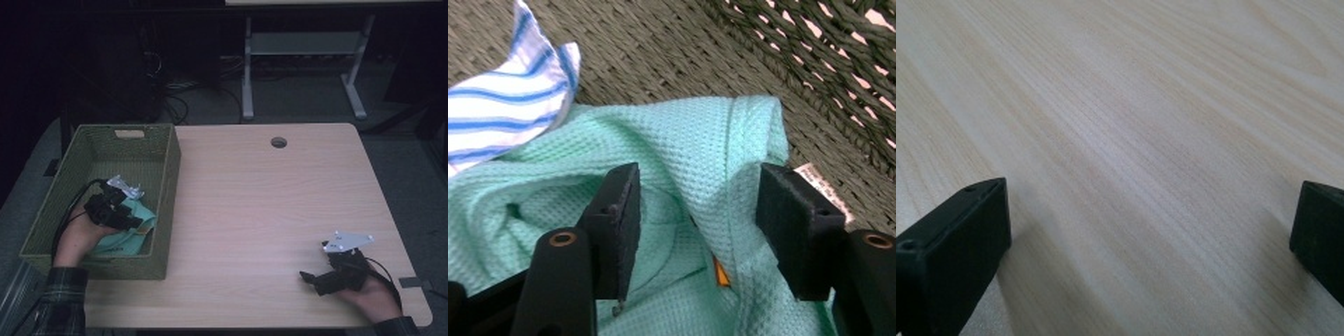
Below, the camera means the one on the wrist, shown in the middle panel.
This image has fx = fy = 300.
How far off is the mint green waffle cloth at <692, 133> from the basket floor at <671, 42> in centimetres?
It's about 7.8 centimeters.
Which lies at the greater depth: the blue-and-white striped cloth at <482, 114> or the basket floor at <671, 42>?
Farther: the basket floor
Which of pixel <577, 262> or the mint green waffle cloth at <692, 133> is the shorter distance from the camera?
The closer one is pixel <577, 262>.
